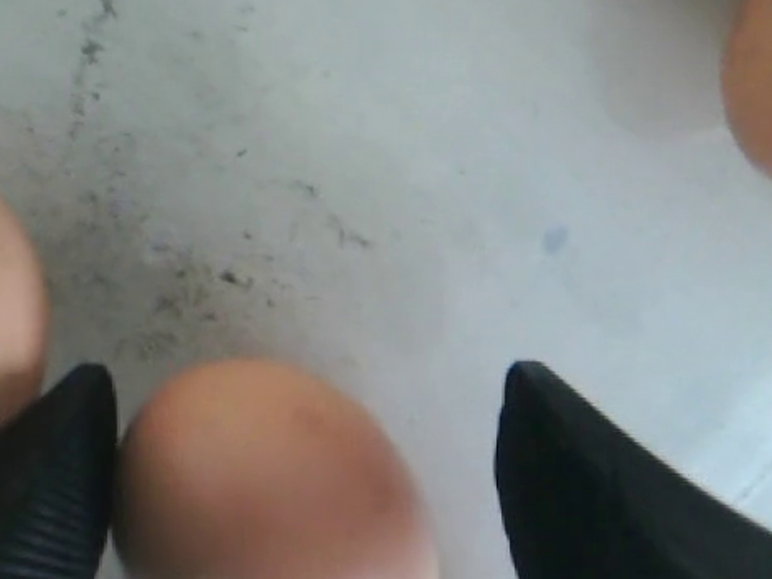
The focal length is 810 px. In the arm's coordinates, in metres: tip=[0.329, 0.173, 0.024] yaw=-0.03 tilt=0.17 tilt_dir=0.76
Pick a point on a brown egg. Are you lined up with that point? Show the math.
Brown egg: pixel (273, 515)
Spot straight below the gripper: (311, 421)
Error right in the image ≈ -0.008 m
Error up in the image ≈ 0.002 m
Image right, in the arm's axes = (cos(yaw), sin(yaw)) = (cos(-0.03), sin(-0.03)) = (1.000, -0.030)
Image up, in the arm's axes = (-sin(yaw), cos(yaw)) = (0.030, 1.000)
Move = error right × image right + error up × image up = -0.008 × (1.000, -0.030) + 0.002 × (0.030, 1.000) = (-0.008, 0.002) m
New position = tip + move = (0.329, 0.173) + (-0.008, 0.002) = (0.321, 0.175) m
Distance to move = √((-0.008)² + 0.002²) = 0.008 m
Lined up (within 0.02 m)? 0.008 < 0.02, so yes
